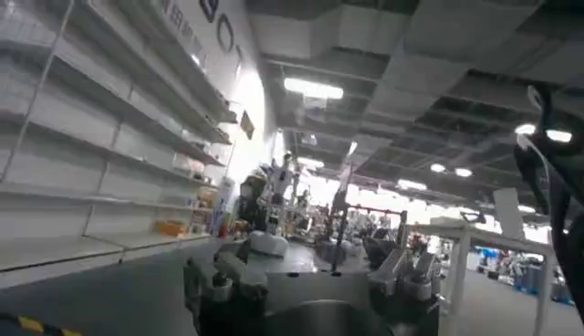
### Estimate the camera's range to point (567, 175). Give it in mm. Roughly is fine.
736 millimeters

### For this image, determine the depth of point (564, 183). Give it in mm. Roughly is fine.
738 millimeters

### what's the real distance point (564, 183) to point (567, 175)
Give it in mm. Roughly is fine.
19 millimeters

